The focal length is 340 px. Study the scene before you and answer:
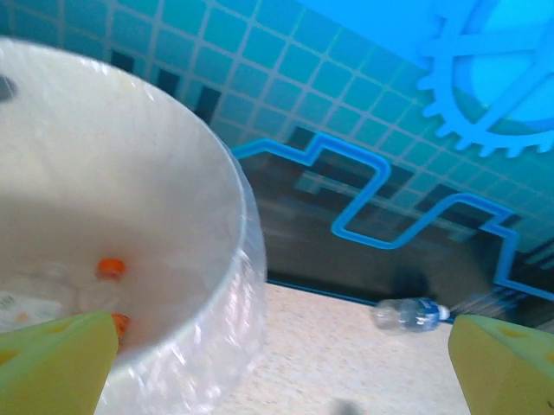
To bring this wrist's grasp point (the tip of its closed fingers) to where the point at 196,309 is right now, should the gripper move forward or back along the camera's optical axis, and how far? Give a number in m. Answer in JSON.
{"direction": "forward", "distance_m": 0.095}

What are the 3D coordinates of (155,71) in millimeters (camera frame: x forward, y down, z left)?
(326, -132, 118)

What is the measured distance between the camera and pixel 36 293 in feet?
1.215

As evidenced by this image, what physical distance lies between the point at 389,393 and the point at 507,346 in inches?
22.49

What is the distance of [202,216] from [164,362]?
15.0 centimetres

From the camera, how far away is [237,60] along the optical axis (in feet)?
1.055

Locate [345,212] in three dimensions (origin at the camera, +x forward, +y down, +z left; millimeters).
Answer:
(484, 7, -99)

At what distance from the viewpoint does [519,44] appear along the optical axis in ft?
1.040

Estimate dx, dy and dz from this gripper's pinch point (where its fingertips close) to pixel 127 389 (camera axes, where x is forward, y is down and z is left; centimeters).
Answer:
(6.2, 5.1, 7.1)

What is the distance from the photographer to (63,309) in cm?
37.5

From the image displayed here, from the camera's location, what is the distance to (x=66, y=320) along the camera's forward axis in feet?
0.277

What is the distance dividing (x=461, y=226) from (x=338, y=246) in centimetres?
19.2

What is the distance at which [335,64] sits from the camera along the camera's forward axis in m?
0.326

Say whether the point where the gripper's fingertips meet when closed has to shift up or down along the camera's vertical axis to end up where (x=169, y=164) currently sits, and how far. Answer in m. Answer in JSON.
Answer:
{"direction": "up", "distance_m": 0.075}

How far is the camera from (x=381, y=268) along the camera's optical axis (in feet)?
1.944

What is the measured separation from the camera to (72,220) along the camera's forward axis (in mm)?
369

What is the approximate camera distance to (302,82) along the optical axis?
1.114ft

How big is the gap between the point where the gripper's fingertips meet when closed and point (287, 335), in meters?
0.475

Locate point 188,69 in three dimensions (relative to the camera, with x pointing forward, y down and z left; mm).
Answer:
(326, -134, 86)

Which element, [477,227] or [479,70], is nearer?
[479,70]

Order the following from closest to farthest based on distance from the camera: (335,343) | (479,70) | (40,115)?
1. (40,115)
2. (479,70)
3. (335,343)

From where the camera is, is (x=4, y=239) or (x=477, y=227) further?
(x=477, y=227)

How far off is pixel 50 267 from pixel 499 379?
17.98 inches

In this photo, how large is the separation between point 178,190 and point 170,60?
12.4cm

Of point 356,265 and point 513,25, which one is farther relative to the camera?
point 356,265

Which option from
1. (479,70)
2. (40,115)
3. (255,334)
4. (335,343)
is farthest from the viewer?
(335,343)

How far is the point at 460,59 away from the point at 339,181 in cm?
18.7
